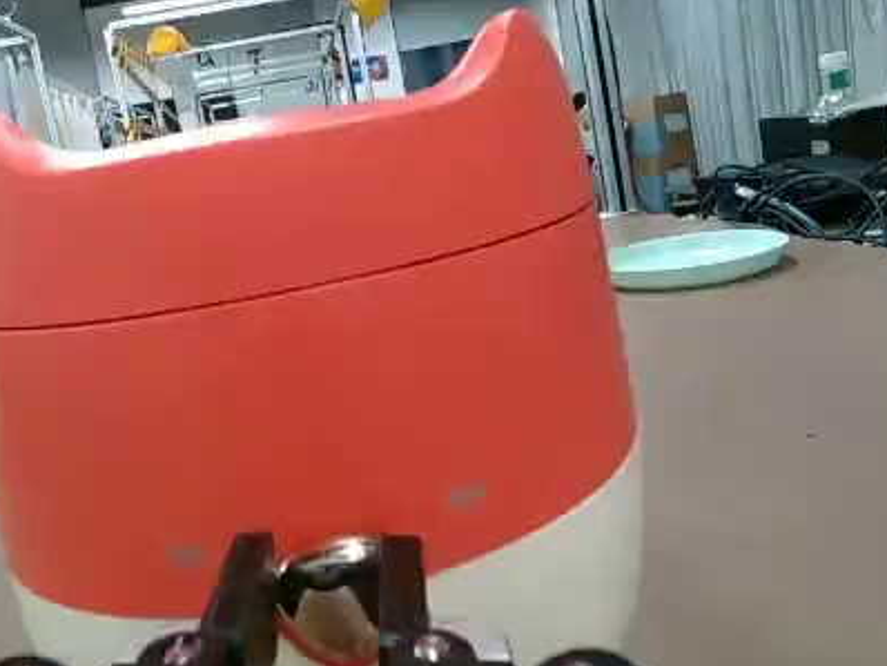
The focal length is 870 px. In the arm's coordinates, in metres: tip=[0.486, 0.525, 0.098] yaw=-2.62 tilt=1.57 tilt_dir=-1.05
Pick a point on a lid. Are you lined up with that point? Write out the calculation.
Lid: at (317, 197)
Where the gripper would land if lowered vertically: below the picture
Gap right in the picture: about 0.008 m
Gap up in the picture: about 0.016 m
Picture right, in the arm's axes = (cos(yaw), sin(yaw)) = (cos(-2.62), sin(-2.62)) = (-0.867, -0.498)
Picture up, in the arm's axes = (-sin(yaw), cos(yaw)) = (0.498, -0.867)
Move = gap right * picture right + gap up * picture up = 0.008 * (-0.867, -0.498) + 0.016 * (0.498, -0.867) = (0.001, -0.018) m
Target = tip + move = (0.486, 0.525) + (0.001, -0.018) = (0.487, 0.507) m
Length of the move = sqrt(0.001^2 + (-0.018)^2) = 0.018 m
Lined up (within 0.02 m)? 0.018 < 0.02, so yes
